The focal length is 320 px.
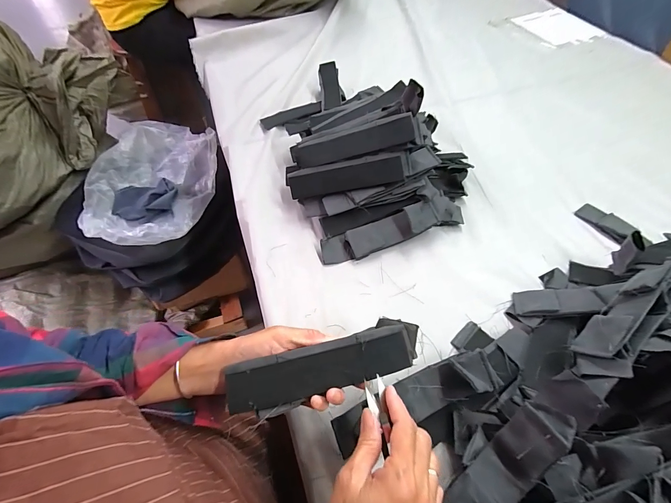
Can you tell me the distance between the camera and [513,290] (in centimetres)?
48.9

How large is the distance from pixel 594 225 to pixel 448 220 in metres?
0.260

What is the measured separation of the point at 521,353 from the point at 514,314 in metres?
0.062

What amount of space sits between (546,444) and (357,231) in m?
0.340

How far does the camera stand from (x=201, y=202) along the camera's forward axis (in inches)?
36.00

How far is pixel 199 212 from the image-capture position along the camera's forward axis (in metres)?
0.887

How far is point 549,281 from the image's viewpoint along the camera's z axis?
0.492 metres

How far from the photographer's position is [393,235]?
514 millimetres

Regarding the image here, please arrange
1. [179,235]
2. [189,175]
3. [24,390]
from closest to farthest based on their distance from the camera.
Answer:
1. [24,390]
2. [179,235]
3. [189,175]

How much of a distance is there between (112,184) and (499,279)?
1.034 metres

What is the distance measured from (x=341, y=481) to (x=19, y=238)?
1262 mm

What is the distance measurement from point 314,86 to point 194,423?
770 millimetres

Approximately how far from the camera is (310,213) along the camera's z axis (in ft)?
1.791

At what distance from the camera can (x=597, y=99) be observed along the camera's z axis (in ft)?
2.909

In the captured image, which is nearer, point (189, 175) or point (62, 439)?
point (62, 439)

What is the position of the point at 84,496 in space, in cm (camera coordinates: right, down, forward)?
(-12.4, 12.1, 16.0)

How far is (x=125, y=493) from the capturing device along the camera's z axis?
0.174 metres

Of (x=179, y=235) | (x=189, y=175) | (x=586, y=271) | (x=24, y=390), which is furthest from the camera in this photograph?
(x=189, y=175)

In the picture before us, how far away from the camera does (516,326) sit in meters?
0.448

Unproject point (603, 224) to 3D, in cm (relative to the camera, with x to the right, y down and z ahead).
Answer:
(46.0, -4.6, 55.3)

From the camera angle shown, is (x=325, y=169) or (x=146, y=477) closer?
(x=146, y=477)

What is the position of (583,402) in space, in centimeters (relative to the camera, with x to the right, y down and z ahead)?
(22.7, 13.8, 29.5)

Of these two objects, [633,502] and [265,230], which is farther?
[265,230]
